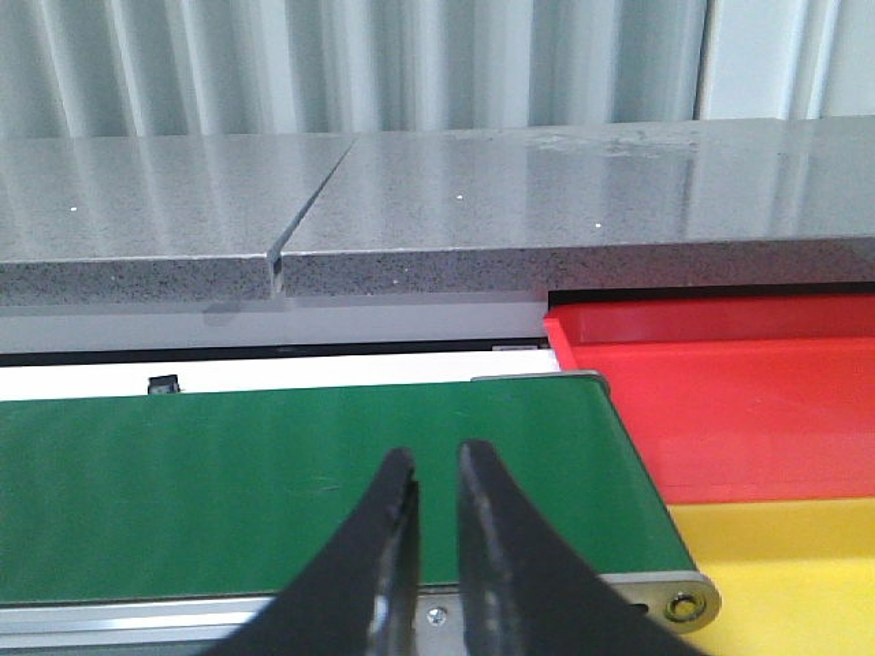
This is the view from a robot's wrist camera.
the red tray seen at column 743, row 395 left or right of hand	right
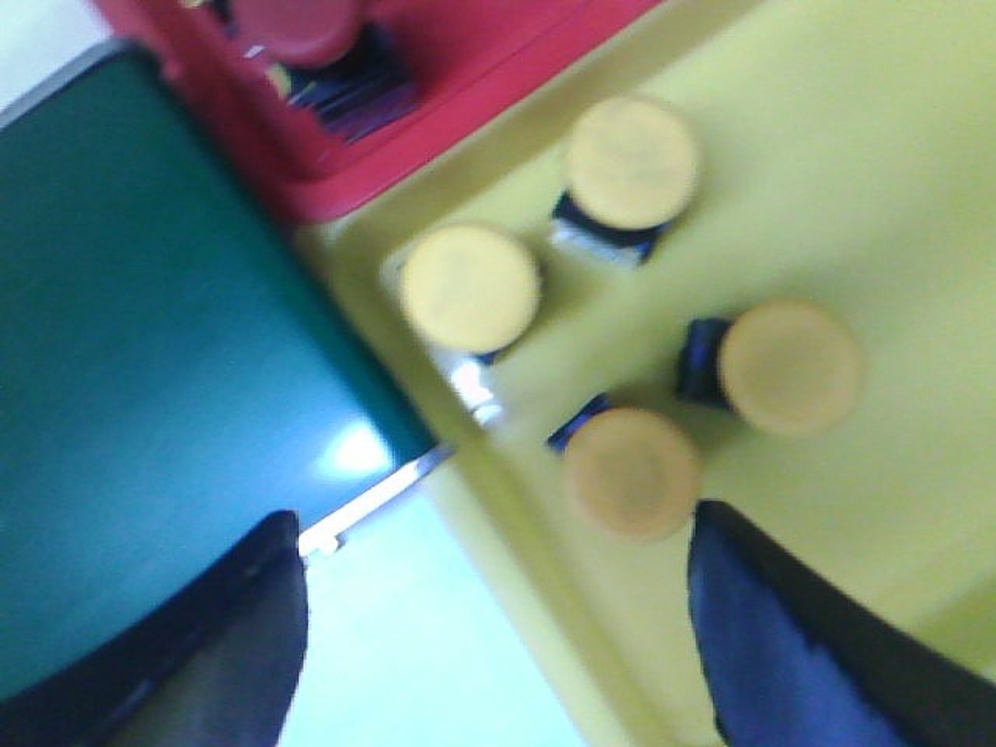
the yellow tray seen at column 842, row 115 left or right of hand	right
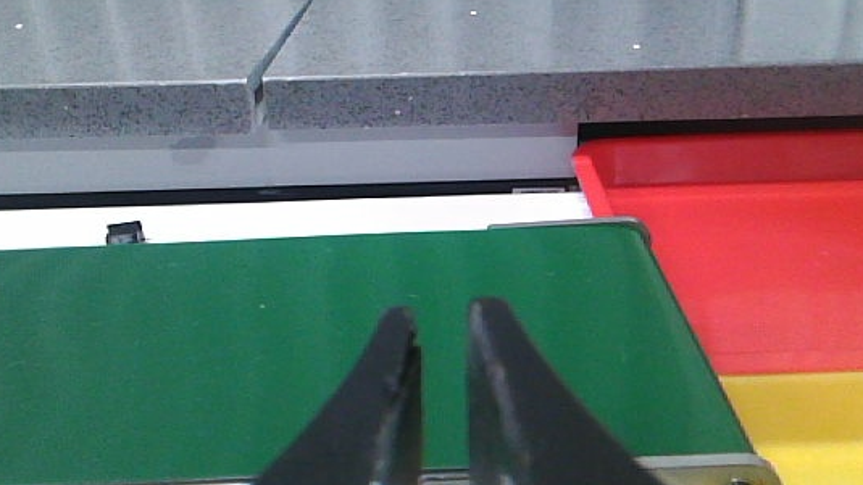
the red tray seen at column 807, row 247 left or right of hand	right
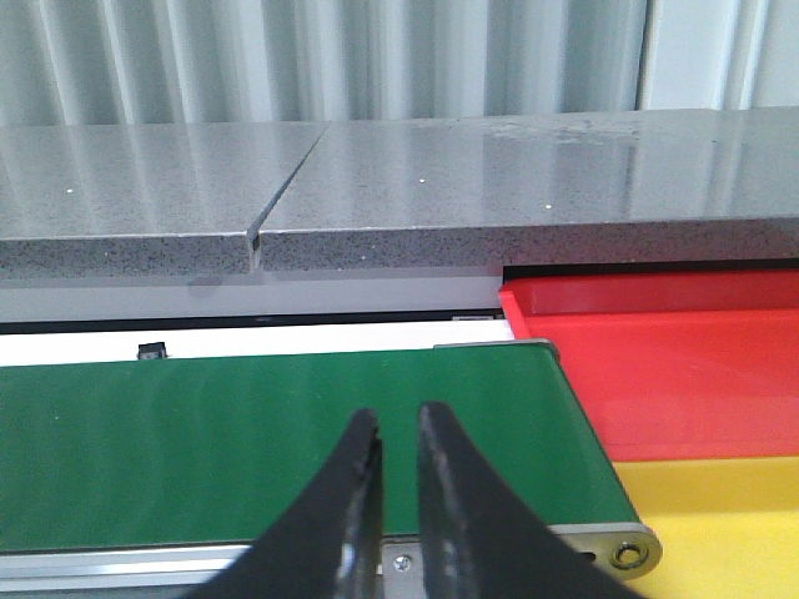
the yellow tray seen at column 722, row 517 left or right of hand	right
